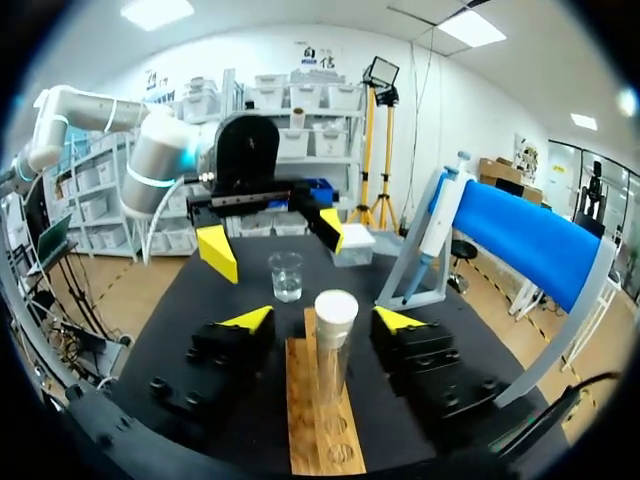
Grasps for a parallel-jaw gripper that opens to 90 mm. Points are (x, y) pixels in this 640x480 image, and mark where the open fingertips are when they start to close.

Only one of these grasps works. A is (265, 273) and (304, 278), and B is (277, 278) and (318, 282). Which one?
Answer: A

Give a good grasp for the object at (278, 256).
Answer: [[265, 274], [308, 270]]

